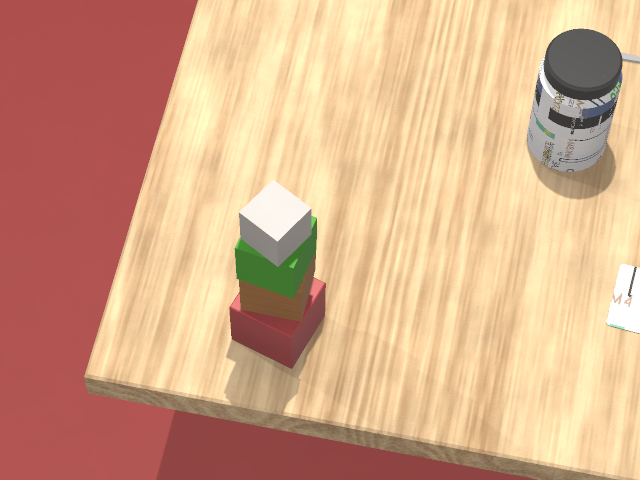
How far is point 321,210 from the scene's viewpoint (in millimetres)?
1394

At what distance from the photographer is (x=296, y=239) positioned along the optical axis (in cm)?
120.8

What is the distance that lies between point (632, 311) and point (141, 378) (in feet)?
1.184

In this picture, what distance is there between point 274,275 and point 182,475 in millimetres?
874

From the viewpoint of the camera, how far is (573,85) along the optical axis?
1.318 metres

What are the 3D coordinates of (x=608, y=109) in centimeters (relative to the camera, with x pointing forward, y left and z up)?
(134.7, -21.1, 9.5)

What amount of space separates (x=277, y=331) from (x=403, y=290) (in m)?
0.120

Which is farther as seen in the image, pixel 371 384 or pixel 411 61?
pixel 411 61

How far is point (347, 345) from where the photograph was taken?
133.6 centimetres

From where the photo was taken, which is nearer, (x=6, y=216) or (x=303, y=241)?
(x=303, y=241)

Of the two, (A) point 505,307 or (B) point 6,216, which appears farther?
(B) point 6,216

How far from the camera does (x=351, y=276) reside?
1.365m

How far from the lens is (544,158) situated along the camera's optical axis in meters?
1.402

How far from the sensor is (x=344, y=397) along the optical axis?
131.5cm

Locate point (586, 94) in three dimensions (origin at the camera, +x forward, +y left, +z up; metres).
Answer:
(1.321, -0.191, 0.104)

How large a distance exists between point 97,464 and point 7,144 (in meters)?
0.450

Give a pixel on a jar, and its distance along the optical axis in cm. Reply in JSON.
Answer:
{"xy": [575, 100], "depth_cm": 133.1}

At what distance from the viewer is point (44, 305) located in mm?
2169
